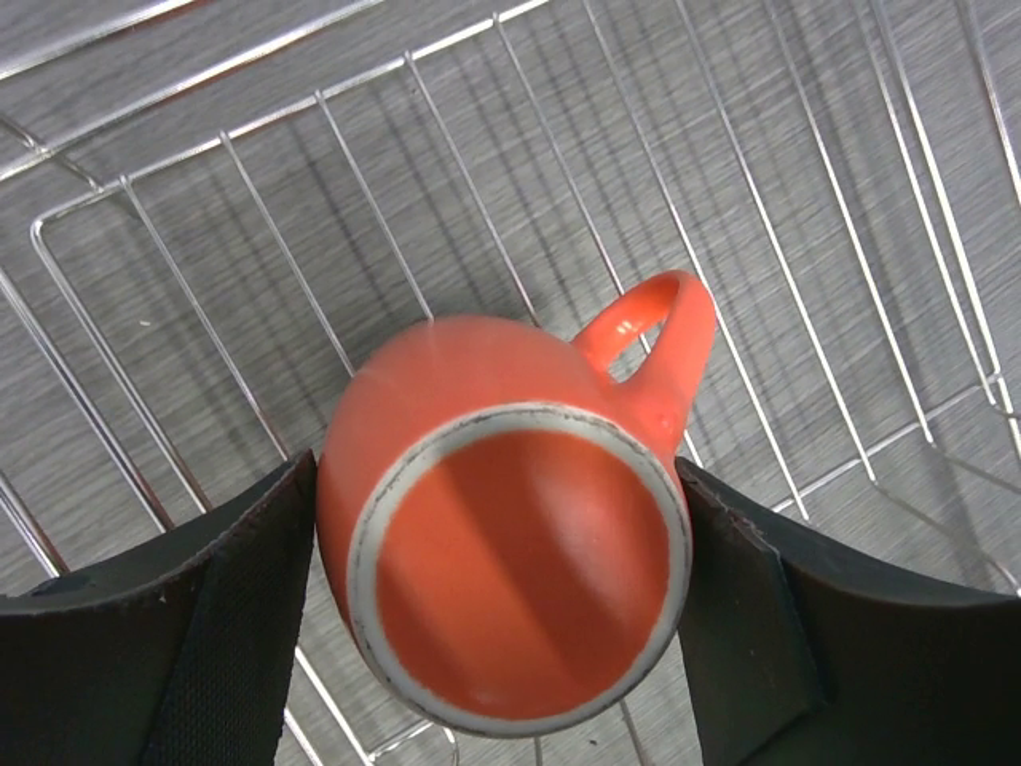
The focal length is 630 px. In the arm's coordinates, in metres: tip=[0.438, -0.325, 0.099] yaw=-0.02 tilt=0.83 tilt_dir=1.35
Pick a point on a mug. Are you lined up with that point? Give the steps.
Mug: at (511, 607)
Spot straight below the gripper: (498, 463)
Offset right in the picture ≈ -0.008 m, ignoring height (the point only appears right of the landing spot because of the viewpoint)
Offset up in the picture ≈ -0.013 m
Picture right, in the arm's axes = (cos(yaw), sin(yaw)) = (cos(-0.02), sin(-0.02)) = (1.000, -0.020)
Picture up, in the arm's axes = (-sin(yaw), cos(yaw)) = (0.020, 1.000)
Move = offset right * picture right + offset up * picture up = -0.008 * (1.000, -0.020) + (-0.013) * (0.020, 1.000) = (-0.008, -0.013) m
Goal = tip + move = (0.438, -0.325) + (-0.008, -0.013) = (0.430, -0.338) m
Distance to move = sqrt((-0.008)^2 + (-0.013)^2) = 0.015 m
Lined up (within 0.02 m)? 0.015 < 0.02, so yes
